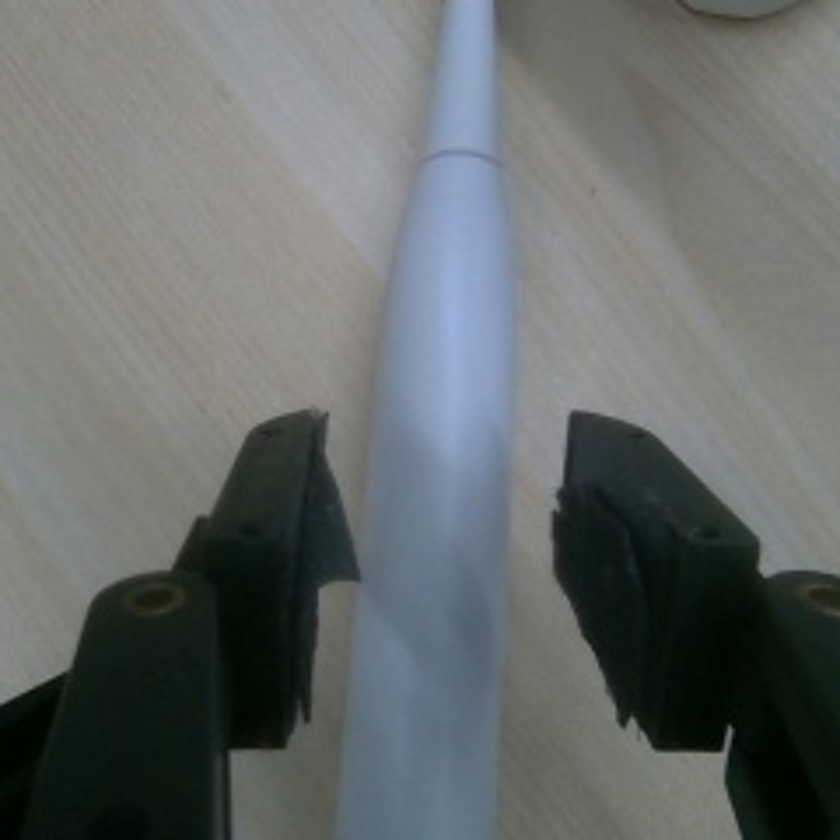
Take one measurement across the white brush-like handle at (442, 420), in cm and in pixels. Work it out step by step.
True size ≈ 2.3 cm
Edges: (377, 418), (510, 424)
Apparent size = √((510 - 377)² + (424 - 418)²) = 133 px
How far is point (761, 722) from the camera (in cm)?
6.6
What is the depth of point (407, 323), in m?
0.138
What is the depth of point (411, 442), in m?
0.130
